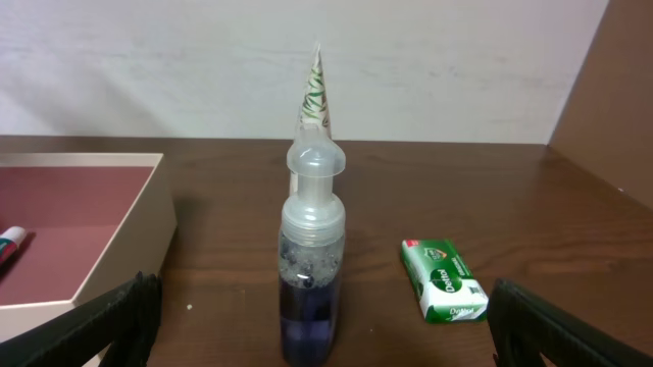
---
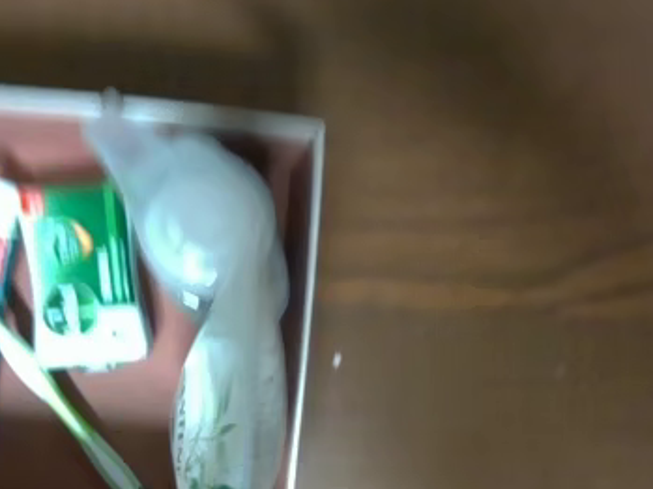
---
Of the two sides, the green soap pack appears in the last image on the left.
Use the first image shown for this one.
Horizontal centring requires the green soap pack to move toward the left.
